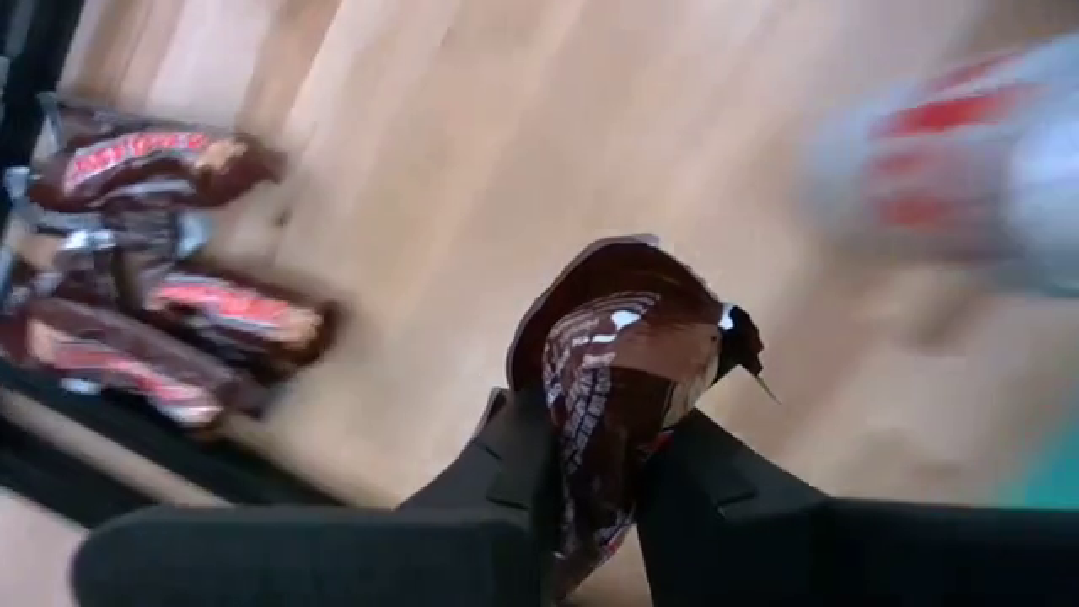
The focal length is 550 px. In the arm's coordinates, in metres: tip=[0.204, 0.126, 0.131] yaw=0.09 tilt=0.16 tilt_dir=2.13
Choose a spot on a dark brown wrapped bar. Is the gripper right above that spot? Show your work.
Dark brown wrapped bar: at (622, 380)
Going straight down, the gripper lands at: (593, 403)
Gap right in the image: about 0.004 m
Gap up in the image: about 0.017 m
Image right, in the arm's axes = (cos(yaw), sin(yaw)) = (cos(0.09), sin(0.09)) = (0.996, 0.090)
Image up, in the arm's axes = (-sin(yaw), cos(yaw)) = (-0.090, 0.996)
Move = gap right * image right + gap up * image up = 0.004 * (0.996, 0.090) + 0.017 * (-0.090, 0.996) = (0.002, 0.017) m
Target = tip + move = (0.204, 0.126) + (0.002, 0.017) = (0.206, 0.143) m
Length of the move = sqrt(0.002^2 + 0.017^2) = 0.017 m
Lined up (within 0.02 m)? 0.017 < 0.02, so yes
